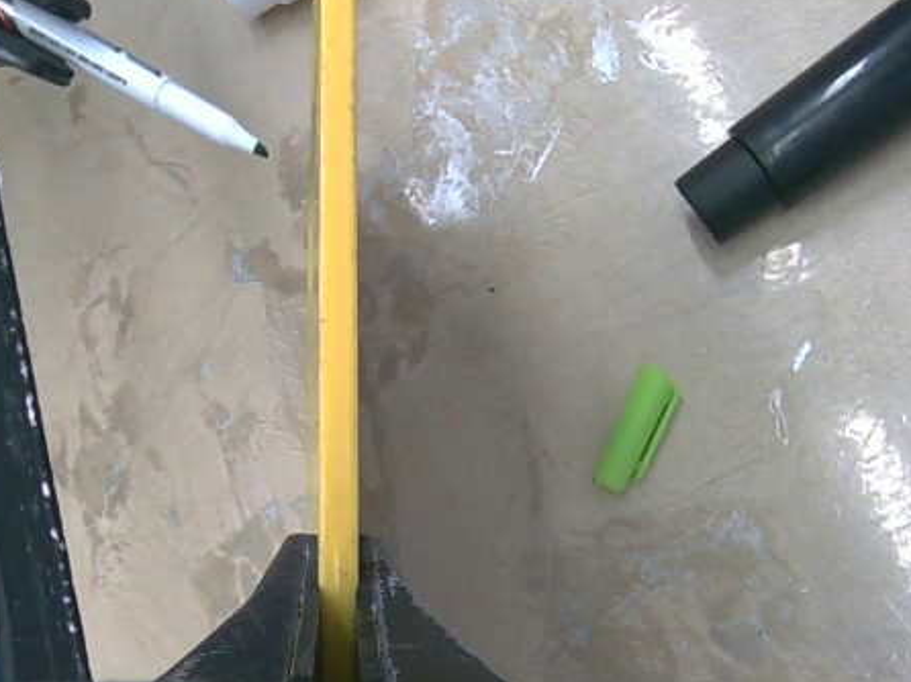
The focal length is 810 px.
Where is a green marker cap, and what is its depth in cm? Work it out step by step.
Position in the image: (654, 395)
Endpoints: (613, 490), (665, 373)
Size in pixels = √((665 − 613)² + (490 − 373)²) = 128 px
True size ≈ 4.1 cm
Distance from the camera = focal length × true size / size in pixels = 810 × 4.1 / 128 = 25.9 cm
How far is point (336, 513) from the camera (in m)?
0.114
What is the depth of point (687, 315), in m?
0.260
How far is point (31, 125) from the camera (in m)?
0.445
